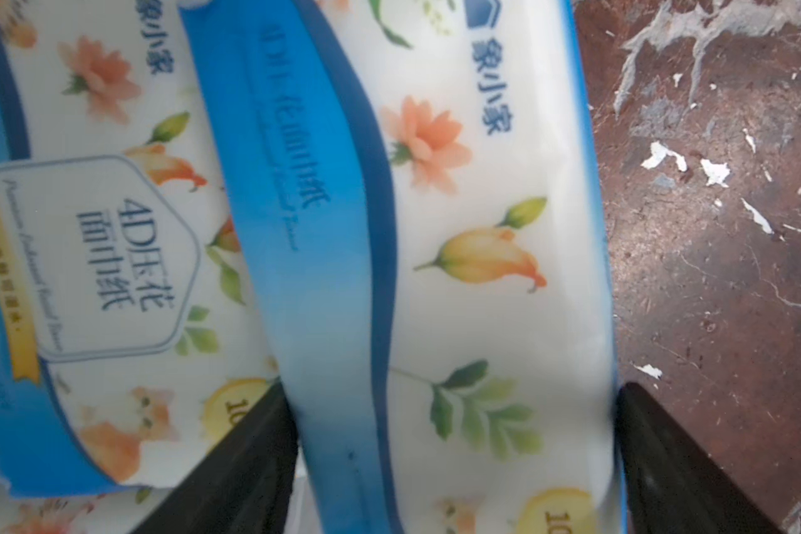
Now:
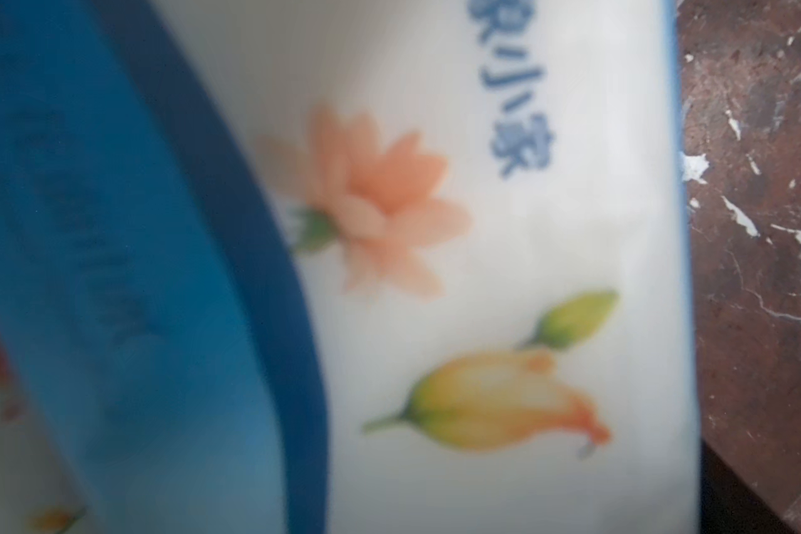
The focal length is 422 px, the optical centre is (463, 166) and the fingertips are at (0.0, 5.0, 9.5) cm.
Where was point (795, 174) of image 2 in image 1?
out of view
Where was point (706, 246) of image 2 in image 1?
[728, 239]
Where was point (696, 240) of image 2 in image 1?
[718, 231]
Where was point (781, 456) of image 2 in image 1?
[799, 438]
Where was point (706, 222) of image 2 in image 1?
[728, 220]
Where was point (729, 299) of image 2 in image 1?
[748, 287]
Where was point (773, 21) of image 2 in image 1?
[779, 60]
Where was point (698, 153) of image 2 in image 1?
[720, 162]
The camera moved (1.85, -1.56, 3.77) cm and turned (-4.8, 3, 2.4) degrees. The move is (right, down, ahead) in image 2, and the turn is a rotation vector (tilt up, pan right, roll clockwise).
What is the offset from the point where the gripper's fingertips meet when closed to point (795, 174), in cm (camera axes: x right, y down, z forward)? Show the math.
Same point in image 1: out of view, so can't triangulate
Depth by eye: about 13.4 cm
Right of the camera = (x - centre x) * depth / focal length = (795 - 463) * 13.4 / 422 = 10.5 cm
Down from the camera = (y - centre y) * depth / focal length = (174 - 166) * 13.4 / 422 = 0.3 cm
From the fingertips = (right, down, depth) - fingertips = (10.5, 0.3, 13.4) - (0.0, 5.0, 9.5) = (10.5, -4.7, 3.9) cm
Between the fingers? no
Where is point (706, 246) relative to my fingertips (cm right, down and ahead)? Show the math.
Same point in image 1: (728, 239)
Lens distortion: small
With the camera's turn undone = (728, 239) rotated by (4.8, -3, -2.4) degrees = (698, 191)
Parallax in y = 191 - 246 = -55 px
Pixels from centre = 191 - 166 = 25 px
Depth = (focal length * move down - pixels from centre * move ahead) / parallax = (422 * (-1.56) - 25 * 3.77) / (-55) = (-658.32 - 94.25) / (-55) = -752.57 / (-55) = 13.7 cm
Right of the camera: about 7.9 cm
Down from the camera: about 2.4 cm
From the fingertips = (right, down, depth) - fingertips = (7.9, 2.4, 13.7) - (0.0, 5.0, 9.5) = (7.9, -2.6, 4.2) cm
Between the fingers? no
